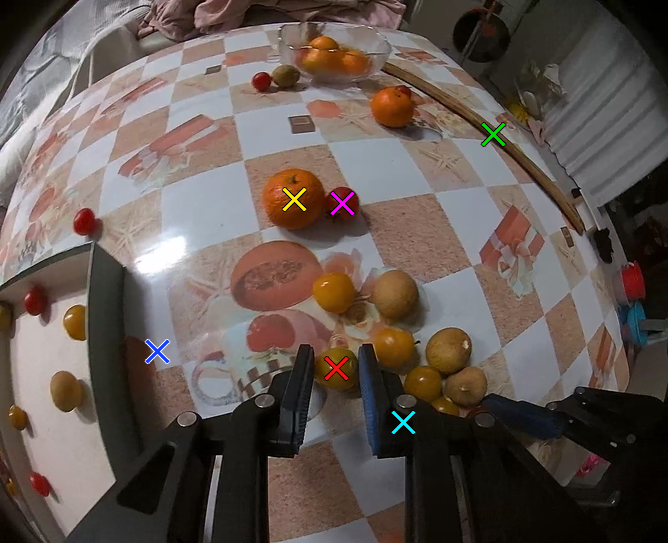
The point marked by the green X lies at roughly 21.7 cm from the camera.
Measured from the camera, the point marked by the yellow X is 12.8 cm away.
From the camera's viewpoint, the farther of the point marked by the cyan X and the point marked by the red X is the point marked by the red X.
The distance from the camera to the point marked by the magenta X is 14.4 cm.
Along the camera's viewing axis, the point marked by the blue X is 11.9 cm out.
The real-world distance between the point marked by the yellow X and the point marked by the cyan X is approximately 11.4 cm.
